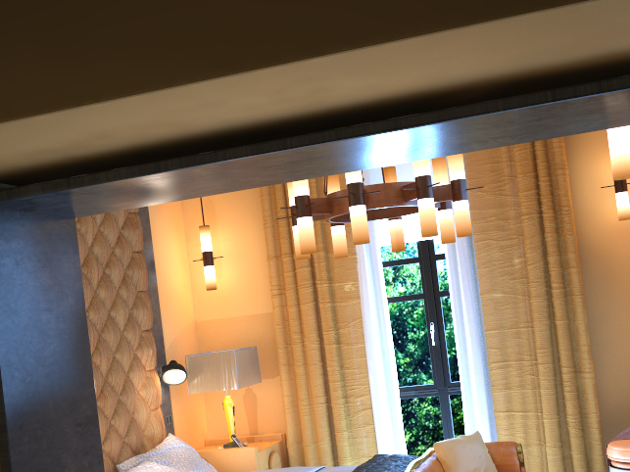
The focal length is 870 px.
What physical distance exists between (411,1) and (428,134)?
0.72 m

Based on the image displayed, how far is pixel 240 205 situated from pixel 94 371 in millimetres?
2201

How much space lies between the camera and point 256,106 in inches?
98.2

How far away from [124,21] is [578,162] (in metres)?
4.93

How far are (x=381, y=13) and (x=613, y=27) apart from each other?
58 centimetres

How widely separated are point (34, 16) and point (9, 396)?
1.34 m

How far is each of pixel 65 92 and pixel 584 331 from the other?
191 inches

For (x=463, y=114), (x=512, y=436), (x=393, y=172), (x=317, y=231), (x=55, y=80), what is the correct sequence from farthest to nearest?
(x=317, y=231), (x=512, y=436), (x=393, y=172), (x=463, y=114), (x=55, y=80)

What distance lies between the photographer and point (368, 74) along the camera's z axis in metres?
2.31

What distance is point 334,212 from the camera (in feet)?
15.9

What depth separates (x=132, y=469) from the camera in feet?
18.4

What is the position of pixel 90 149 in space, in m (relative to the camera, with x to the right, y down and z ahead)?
(-0.71, -0.27, 2.79)

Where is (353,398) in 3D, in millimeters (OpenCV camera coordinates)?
(302, 1283, 6795)

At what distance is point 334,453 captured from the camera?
6.83 metres

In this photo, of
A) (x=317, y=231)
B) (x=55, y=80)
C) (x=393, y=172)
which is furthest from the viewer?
(x=317, y=231)

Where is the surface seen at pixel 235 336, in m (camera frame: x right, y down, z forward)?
(-0.67, 0.85, 7.28)

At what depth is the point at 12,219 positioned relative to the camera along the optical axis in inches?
125

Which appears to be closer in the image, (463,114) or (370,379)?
(463,114)

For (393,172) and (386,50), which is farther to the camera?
(393,172)

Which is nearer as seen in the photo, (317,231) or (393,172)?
(393,172)

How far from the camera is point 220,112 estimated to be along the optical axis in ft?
8.25

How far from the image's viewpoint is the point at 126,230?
20.8ft

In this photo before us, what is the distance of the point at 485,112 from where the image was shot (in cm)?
253
